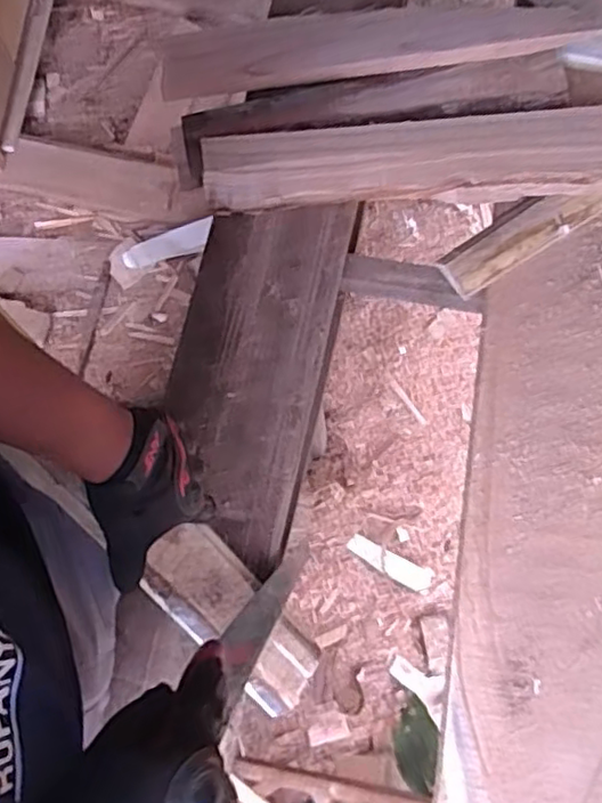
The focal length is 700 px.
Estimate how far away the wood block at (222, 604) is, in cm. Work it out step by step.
Endpoints: (165, 534), (309, 681)
Actual size ≈ 19.1 cm
Apparent size = √((309 − 165)² + (681 − 534)²) = 206 px
Distance from the camera = focal length × actual size / apparent size = 700 × 19.1 / 206 = 64.9 cm
